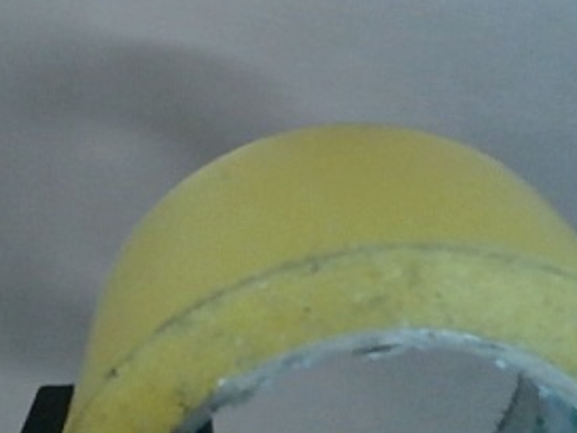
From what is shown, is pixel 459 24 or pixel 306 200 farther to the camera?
pixel 459 24

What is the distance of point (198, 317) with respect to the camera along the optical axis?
0.119 m

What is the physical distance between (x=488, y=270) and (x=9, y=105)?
17.4 centimetres

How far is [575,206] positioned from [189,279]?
0.614 feet

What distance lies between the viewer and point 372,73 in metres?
0.254

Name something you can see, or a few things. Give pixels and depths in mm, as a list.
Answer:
- tape (399, 255): 118 mm

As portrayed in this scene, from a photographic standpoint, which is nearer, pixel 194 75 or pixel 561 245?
pixel 561 245

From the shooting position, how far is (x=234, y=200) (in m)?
0.140

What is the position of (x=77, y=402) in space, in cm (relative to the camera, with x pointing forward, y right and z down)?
(12.9, -3.3, 2.9)

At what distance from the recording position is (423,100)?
10.22 inches

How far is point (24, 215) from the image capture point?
25.8 cm

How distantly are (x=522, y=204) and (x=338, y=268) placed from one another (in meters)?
0.046

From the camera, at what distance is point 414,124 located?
26.2cm

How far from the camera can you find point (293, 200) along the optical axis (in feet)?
0.437

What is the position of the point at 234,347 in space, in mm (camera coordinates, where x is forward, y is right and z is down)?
(121, -8, 19)

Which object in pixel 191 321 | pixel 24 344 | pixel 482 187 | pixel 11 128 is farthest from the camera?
pixel 24 344

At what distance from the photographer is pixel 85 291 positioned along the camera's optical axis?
27.0cm

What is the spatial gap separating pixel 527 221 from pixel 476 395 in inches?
6.94
